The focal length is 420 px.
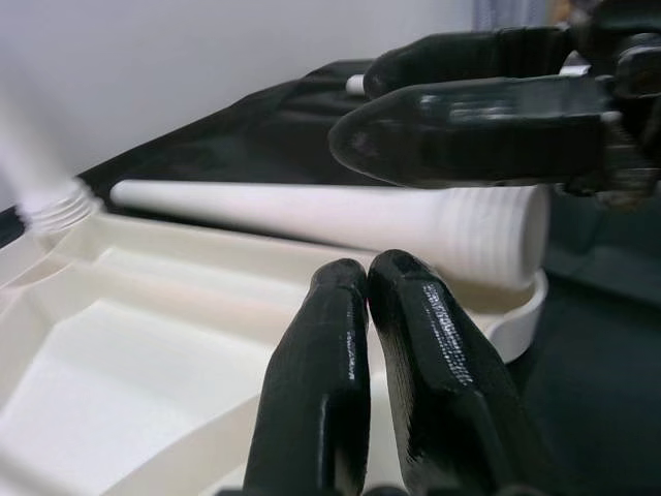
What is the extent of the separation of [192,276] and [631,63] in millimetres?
248

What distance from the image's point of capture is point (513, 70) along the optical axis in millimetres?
161

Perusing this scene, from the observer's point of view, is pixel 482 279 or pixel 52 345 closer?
pixel 482 279

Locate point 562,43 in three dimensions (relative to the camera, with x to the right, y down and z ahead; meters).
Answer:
(0.079, -0.069, 0.142)

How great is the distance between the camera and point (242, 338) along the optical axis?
0.743ft

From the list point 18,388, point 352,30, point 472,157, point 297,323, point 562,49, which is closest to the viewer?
point 297,323

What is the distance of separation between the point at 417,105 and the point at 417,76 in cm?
6.8

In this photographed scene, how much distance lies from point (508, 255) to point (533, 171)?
0.065 m

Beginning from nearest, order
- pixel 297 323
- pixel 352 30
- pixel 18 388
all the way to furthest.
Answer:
pixel 297 323, pixel 18 388, pixel 352 30

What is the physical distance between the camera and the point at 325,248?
8.84 inches

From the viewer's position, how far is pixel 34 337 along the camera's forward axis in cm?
26.5

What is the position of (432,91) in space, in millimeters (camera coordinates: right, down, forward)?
(24, -37, 101)

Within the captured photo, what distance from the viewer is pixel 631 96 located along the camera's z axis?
0.282 feet

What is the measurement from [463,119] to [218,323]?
0.184m

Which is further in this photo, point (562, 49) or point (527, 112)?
point (562, 49)

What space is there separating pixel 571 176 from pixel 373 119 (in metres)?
0.050

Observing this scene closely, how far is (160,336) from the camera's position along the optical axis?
24.4cm

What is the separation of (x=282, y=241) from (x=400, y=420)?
17.7cm

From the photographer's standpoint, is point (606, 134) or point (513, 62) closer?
point (606, 134)

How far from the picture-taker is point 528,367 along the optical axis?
19.1cm

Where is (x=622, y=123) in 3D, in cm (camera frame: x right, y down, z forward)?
(6.1, -2.6, 8.7)

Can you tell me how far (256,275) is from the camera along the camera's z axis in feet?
0.825

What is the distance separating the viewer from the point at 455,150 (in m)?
0.101
